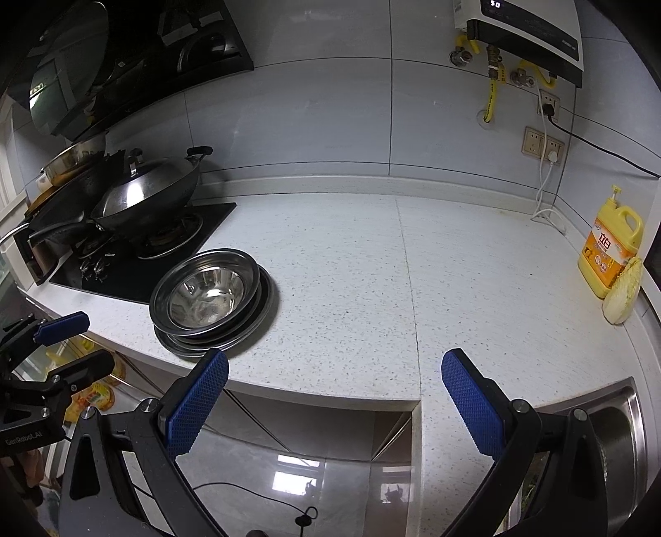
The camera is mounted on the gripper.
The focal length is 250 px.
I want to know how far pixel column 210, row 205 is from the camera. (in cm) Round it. 68 cm
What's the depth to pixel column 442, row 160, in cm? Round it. 59 cm
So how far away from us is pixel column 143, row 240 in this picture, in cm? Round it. 52 cm
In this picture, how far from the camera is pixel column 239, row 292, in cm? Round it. 36 cm
